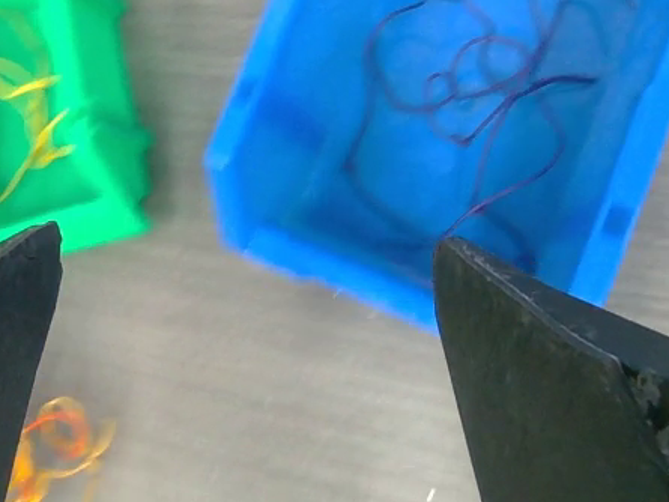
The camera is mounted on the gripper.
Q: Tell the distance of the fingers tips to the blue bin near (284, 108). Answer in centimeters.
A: I'd put it at 15 cm.
